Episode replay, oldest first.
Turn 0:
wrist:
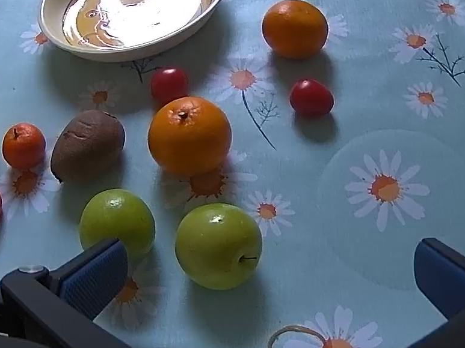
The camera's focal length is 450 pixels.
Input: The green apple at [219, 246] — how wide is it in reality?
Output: 5.3 centimeters.
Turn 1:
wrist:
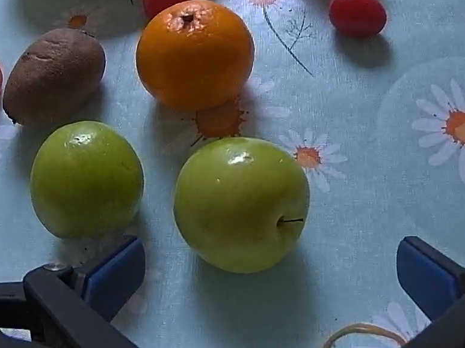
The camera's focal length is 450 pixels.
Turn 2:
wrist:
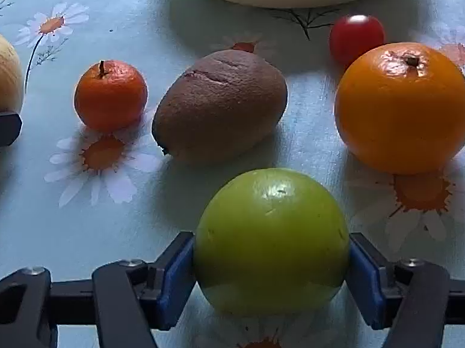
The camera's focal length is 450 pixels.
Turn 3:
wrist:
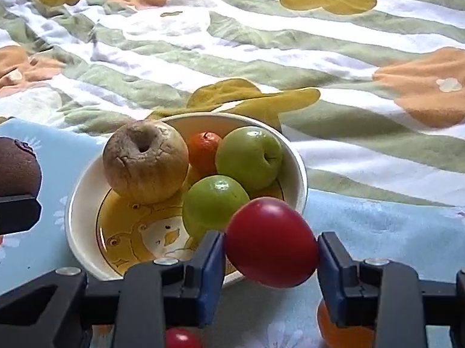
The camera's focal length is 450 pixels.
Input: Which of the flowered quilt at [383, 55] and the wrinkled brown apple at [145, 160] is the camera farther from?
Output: The flowered quilt.
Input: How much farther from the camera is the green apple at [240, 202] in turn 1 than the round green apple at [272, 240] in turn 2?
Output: 4.7 centimeters.
